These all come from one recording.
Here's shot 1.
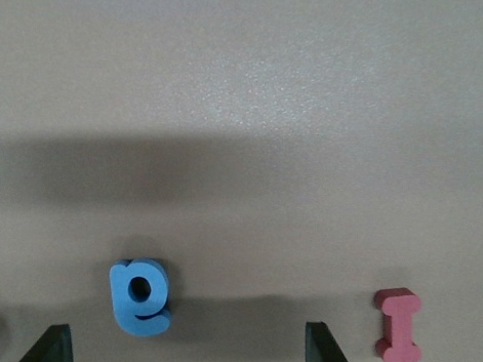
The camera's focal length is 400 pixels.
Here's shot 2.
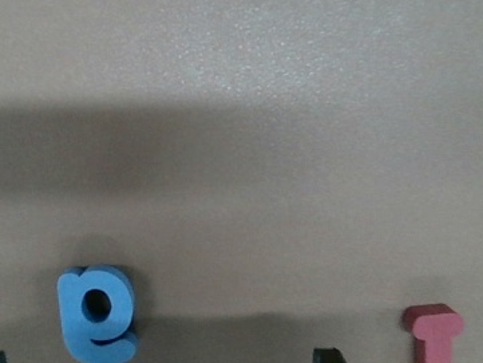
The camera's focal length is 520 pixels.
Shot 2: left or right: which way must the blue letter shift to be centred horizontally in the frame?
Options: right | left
right
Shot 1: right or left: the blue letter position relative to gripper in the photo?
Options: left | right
left
